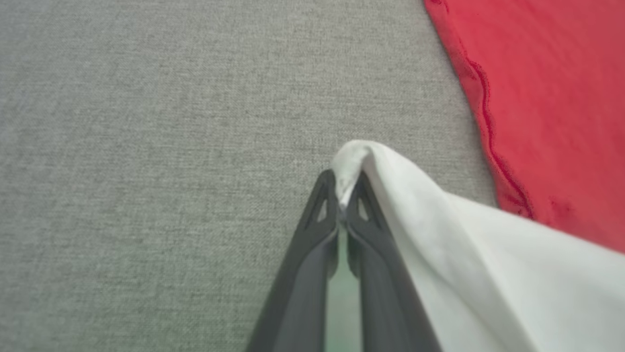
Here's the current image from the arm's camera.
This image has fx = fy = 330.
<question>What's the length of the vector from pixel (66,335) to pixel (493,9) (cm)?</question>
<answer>24.0 cm</answer>
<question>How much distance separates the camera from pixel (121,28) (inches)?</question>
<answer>6.3 in</answer>
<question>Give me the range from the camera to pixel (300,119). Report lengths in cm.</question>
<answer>13.7 cm</answer>
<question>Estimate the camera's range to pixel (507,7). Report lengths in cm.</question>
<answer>17.9 cm</answer>
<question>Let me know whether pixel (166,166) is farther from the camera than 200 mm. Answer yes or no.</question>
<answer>no</answer>
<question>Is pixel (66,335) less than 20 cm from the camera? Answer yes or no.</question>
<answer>yes</answer>
